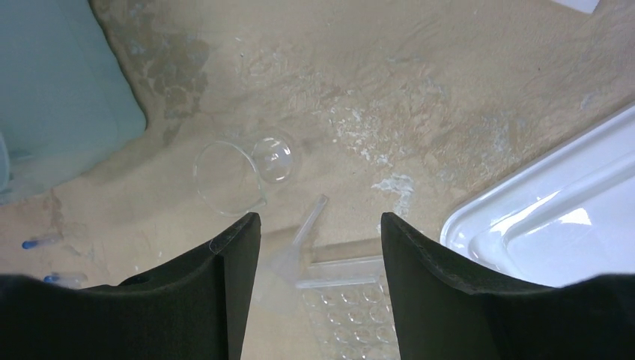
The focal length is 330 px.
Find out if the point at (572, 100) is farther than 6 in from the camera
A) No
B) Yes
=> B
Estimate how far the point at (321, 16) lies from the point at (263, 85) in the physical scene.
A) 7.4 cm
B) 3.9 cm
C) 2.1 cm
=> A
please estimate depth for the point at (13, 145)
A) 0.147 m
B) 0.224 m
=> B
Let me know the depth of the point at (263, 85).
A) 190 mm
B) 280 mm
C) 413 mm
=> B
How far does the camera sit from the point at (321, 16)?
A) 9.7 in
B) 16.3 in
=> A
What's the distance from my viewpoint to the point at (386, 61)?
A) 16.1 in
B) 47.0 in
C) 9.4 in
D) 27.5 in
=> C
